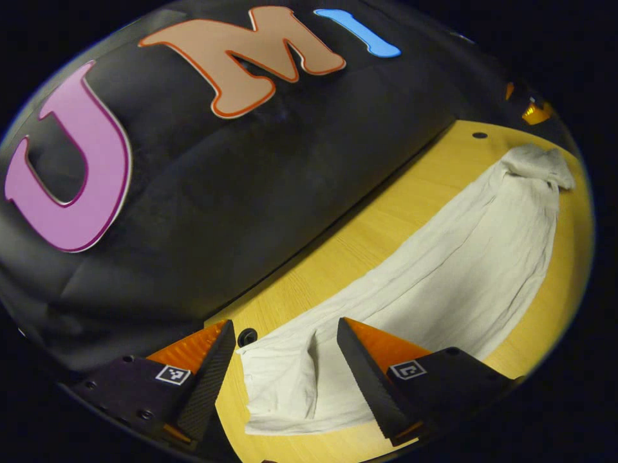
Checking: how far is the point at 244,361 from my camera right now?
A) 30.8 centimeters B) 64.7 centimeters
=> A
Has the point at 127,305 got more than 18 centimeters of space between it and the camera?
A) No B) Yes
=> B
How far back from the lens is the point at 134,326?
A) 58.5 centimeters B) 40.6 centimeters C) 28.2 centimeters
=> C
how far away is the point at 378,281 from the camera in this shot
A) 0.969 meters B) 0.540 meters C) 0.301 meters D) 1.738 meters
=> C
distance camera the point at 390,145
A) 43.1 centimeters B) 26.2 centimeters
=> A
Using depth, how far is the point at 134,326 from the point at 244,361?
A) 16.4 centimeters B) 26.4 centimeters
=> B
